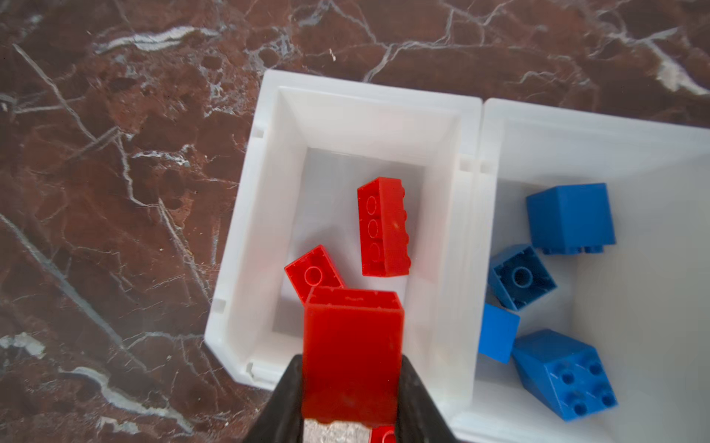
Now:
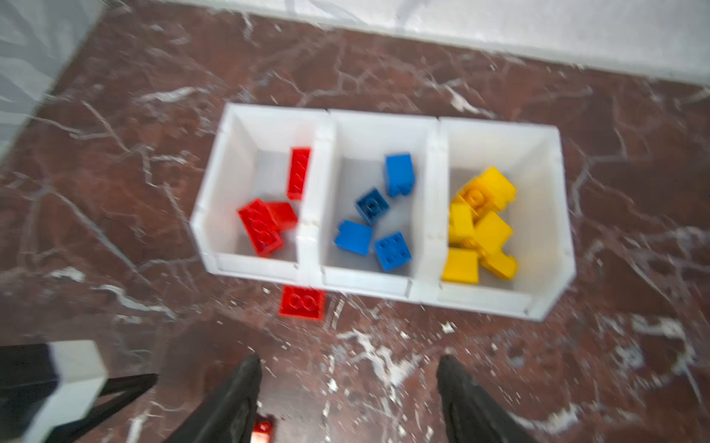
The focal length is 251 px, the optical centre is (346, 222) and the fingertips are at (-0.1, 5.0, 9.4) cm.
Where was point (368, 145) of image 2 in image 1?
[521, 161]
